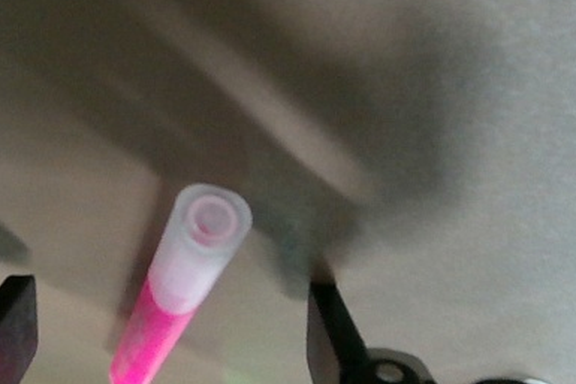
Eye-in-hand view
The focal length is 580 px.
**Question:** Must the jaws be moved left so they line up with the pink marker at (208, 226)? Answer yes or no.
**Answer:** No.

